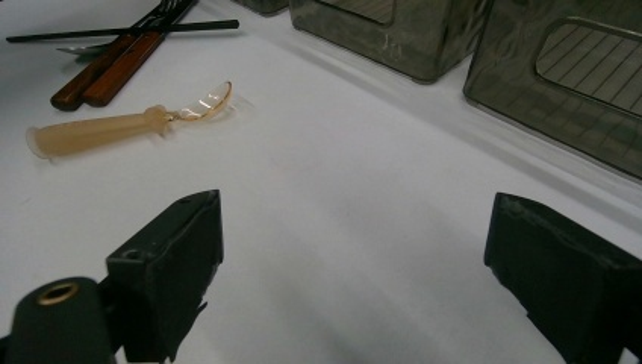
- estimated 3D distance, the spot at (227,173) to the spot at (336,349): 11.2 cm.
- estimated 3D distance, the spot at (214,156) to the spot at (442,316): 15.0 cm.
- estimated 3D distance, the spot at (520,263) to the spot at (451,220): 7.9 cm.
